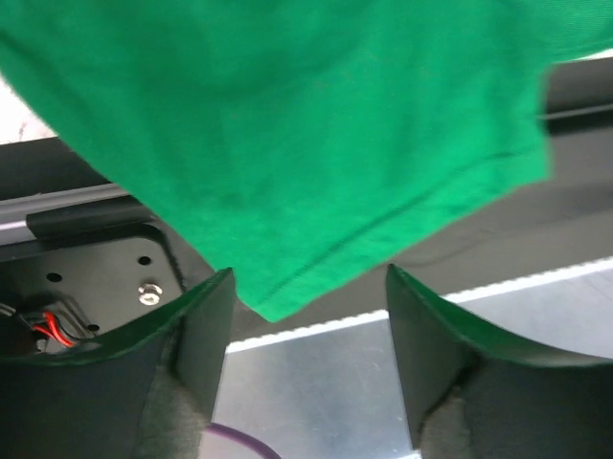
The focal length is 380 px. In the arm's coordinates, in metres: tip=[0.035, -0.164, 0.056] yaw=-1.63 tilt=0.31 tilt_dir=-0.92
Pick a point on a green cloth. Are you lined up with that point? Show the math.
Green cloth: at (305, 138)
Where the gripper would land: (286, 212)
Error right in the picture ~ 0.010 m
Error up in the picture ~ 0.038 m
Picture right, in the arm's axes = (cos(yaw), sin(yaw)) = (cos(-1.63), sin(-1.63)) = (-0.059, -0.998)
Picture up, in the arm's axes = (-sin(yaw), cos(yaw)) = (0.998, -0.059)
Move = error right * picture right + error up * picture up = 0.010 * (-0.059, -0.998) + 0.038 * (0.998, -0.059) = (0.037, -0.012) m
Target = tip + move = (0.035, -0.164) + (0.037, -0.012) = (0.072, -0.176) m
Distance to move = sqrt(0.037**2 + (-0.012)**2) = 0.039 m
Lined up (within 0.02 m)? 0.039 >= 0.02, so no
